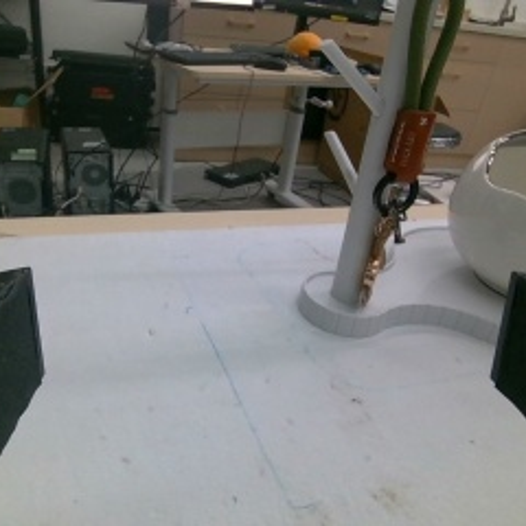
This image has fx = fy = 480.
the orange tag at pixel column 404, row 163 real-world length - 1.4 inches
